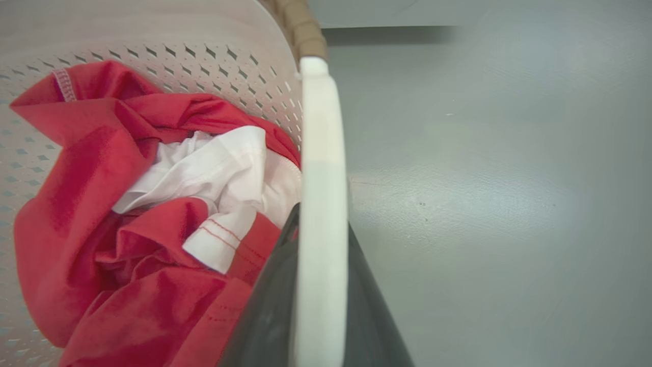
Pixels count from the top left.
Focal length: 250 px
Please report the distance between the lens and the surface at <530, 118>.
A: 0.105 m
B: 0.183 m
B
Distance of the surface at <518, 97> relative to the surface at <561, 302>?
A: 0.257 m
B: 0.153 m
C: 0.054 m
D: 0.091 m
B
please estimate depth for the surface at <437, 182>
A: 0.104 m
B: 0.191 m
B
